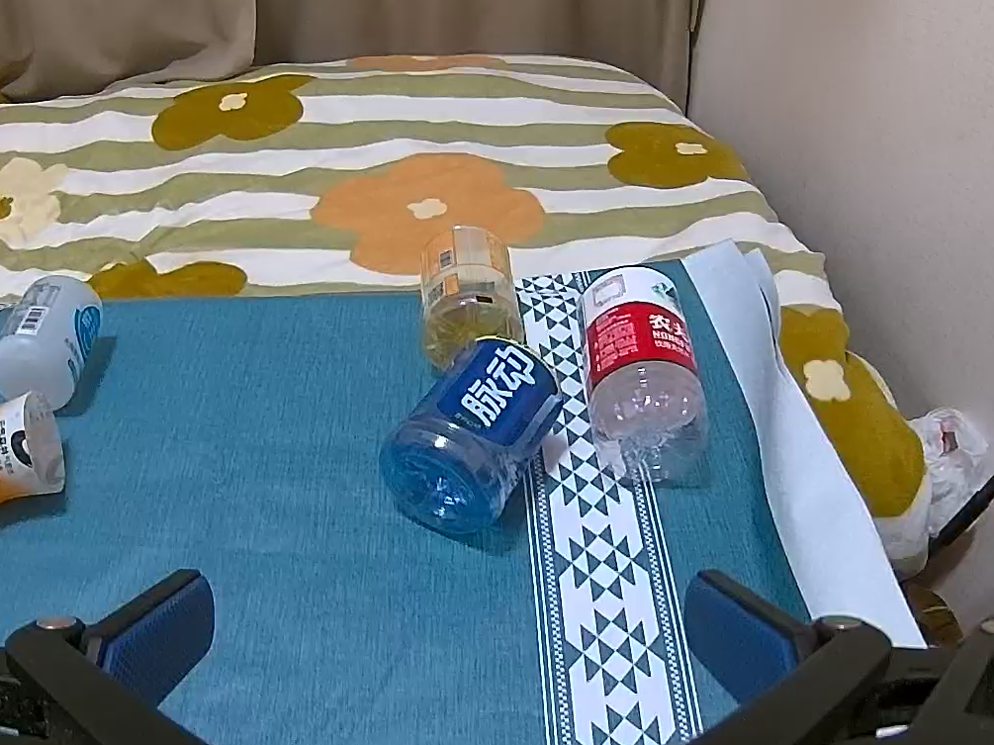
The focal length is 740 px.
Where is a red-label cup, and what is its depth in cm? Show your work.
Pixel: (640, 373)
Opposite edges: (584, 382), (698, 371)
Apparent size = sqrt((698 - 584)^2 + (382 - 371)^2) = 115 px
Real size: about 6.2 cm
Depth = focal length * real size / apparent size = 740 * 6.2 / 115 = 39.9 cm
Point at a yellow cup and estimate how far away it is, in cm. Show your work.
Pixel: (467, 289)
Opposite edges: (421, 304), (514, 286)
Apparent size = sqrt((514 - 421)^2 + (304 - 286)^2) = 95 px
Real size: about 5.5 cm
Depth = focal length * real size / apparent size = 740 * 5.5 / 95 = 42.8 cm
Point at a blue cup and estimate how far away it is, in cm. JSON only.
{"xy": [472, 432], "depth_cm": 34.0}
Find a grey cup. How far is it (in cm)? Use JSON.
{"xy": [46, 353], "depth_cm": 40.2}
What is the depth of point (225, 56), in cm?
125.2
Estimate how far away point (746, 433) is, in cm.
41.3
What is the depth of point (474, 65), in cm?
127.3
